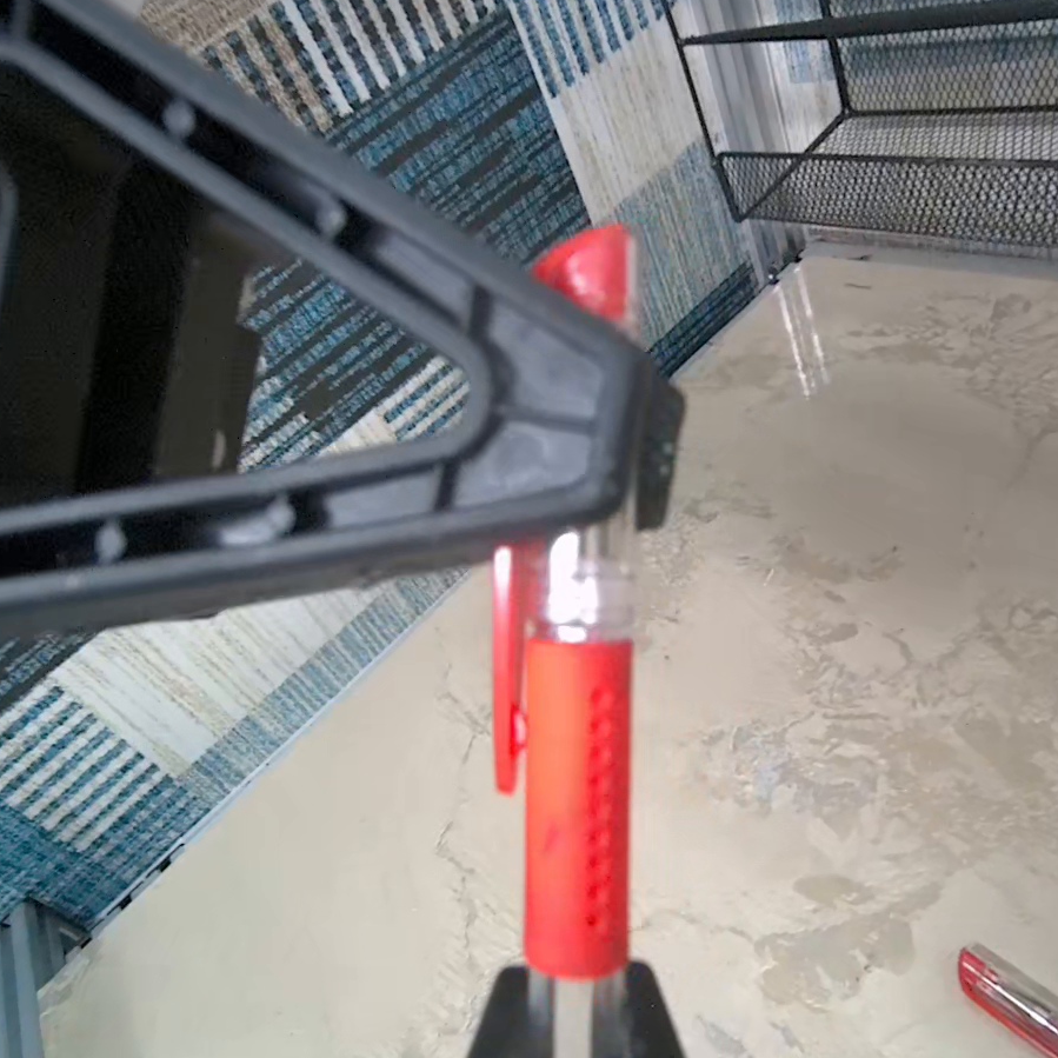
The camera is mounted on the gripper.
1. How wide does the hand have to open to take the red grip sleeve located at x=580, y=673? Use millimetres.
10 mm
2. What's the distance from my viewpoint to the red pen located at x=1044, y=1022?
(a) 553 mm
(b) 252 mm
b
